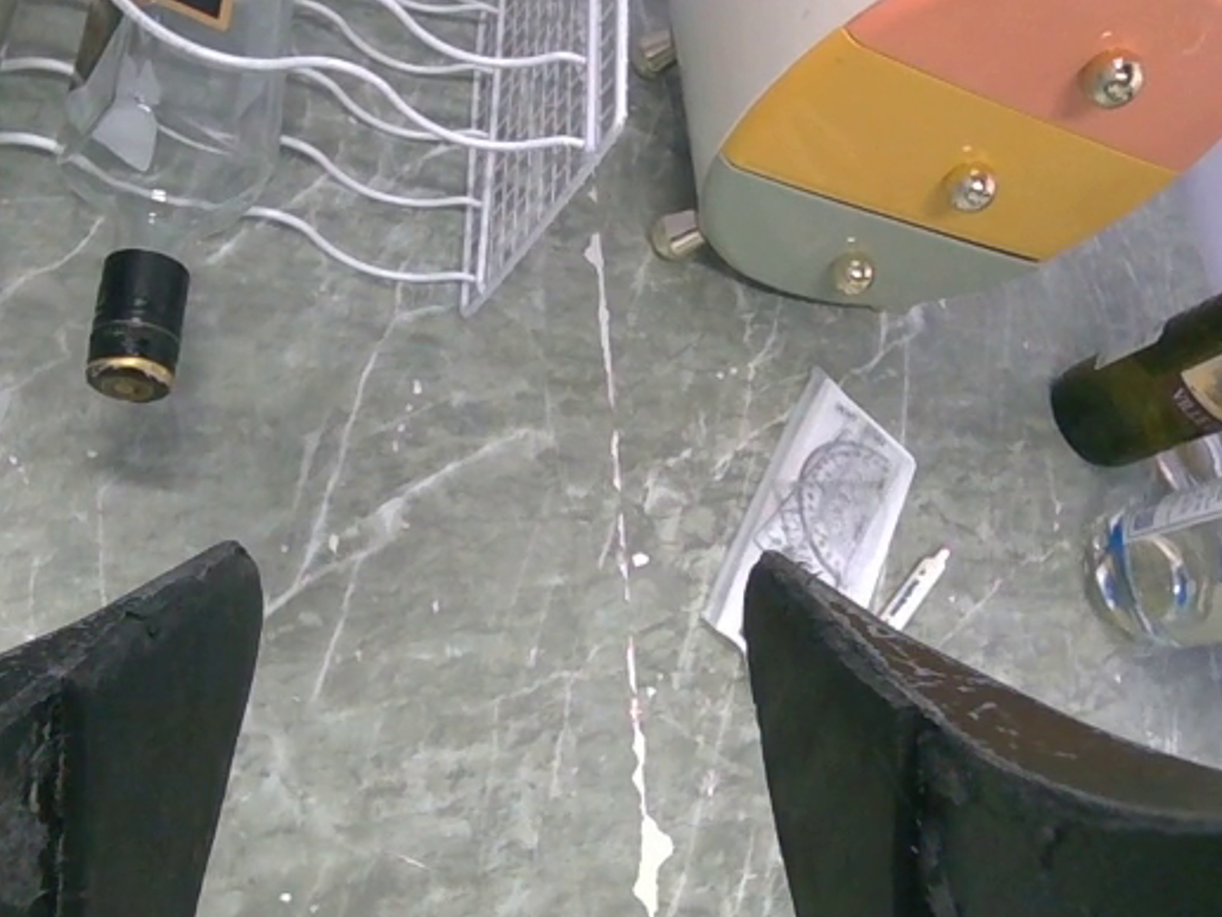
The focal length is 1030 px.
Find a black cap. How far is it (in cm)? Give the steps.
Position in the image: (143, 283)
Edge pixels: (125, 401), (150, 251)
Size in the image = √((150 − 125)² + (401 − 251)²) = 152 px
Real size ≈ 5.2 cm
Distance = focal length × real size ÷ size in the image = 1030 × 5.2 ÷ 152 = 35.2 cm
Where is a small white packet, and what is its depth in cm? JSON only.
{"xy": [827, 508], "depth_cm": 53.8}
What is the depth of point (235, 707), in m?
0.139
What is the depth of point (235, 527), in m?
0.392
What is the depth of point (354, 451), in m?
0.427
